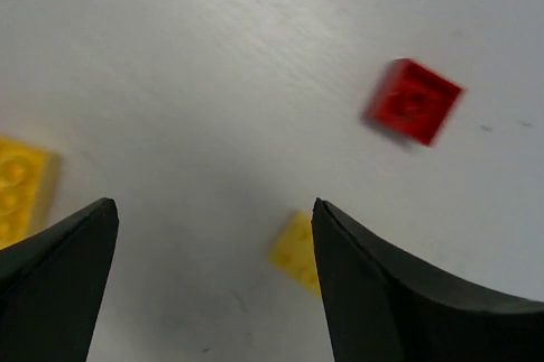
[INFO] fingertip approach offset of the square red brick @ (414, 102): 7.4 centimeters
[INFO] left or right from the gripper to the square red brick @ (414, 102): Right
